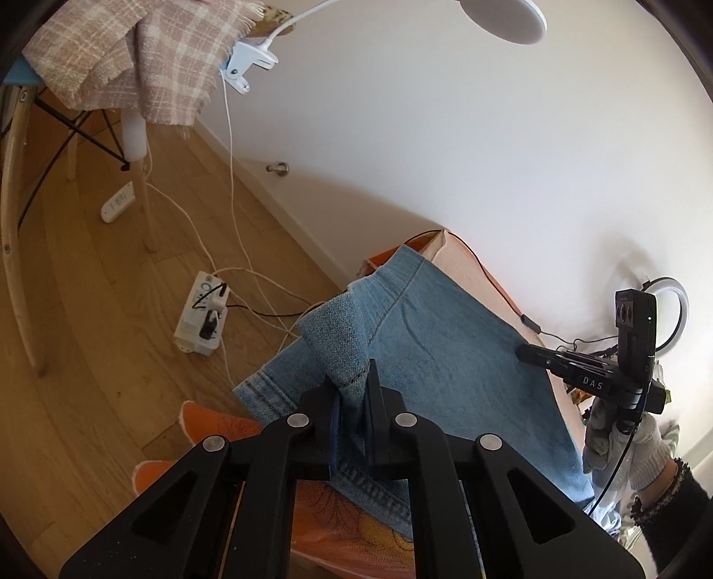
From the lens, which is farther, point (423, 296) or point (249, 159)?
point (249, 159)

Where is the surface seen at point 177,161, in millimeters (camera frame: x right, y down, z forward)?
(-523, -401, 630)

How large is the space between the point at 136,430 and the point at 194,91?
16.40 inches

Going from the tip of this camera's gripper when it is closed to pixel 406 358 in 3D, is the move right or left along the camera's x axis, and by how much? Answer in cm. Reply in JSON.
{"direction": "right", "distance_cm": 3.4}

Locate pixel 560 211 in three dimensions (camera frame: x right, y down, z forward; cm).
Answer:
(47.1, -19.0, 47.1)

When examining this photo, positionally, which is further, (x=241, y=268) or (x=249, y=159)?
(x=249, y=159)

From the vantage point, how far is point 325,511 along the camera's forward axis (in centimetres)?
8.3

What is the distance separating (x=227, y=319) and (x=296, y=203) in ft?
1.34

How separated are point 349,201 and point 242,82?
0.44 meters

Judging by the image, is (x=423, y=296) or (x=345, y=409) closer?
(x=345, y=409)

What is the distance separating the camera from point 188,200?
57.9cm

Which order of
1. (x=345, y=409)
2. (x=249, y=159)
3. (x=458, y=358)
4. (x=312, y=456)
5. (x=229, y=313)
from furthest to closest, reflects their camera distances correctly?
(x=249, y=159)
(x=229, y=313)
(x=458, y=358)
(x=345, y=409)
(x=312, y=456)

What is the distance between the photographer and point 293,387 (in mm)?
105

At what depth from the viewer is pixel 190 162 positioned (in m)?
0.67

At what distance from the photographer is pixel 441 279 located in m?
0.26

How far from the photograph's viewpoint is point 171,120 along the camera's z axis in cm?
14.0

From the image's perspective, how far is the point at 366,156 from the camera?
2.019 ft

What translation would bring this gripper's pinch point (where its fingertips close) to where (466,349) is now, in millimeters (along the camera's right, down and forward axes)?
(95, 10, 80)

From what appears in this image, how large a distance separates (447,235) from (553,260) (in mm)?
298

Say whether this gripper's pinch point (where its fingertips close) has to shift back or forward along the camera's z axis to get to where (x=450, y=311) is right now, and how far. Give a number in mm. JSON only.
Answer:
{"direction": "forward", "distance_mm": 102}

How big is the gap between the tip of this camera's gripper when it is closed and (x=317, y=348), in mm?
38

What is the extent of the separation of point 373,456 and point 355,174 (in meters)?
0.67

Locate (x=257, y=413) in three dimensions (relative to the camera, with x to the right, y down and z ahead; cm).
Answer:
(-3.5, 4.4, 9.1)

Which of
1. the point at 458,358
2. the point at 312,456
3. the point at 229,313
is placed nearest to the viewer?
the point at 312,456

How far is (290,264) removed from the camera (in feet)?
2.27

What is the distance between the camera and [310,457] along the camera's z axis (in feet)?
0.21

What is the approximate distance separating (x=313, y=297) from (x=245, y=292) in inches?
7.12
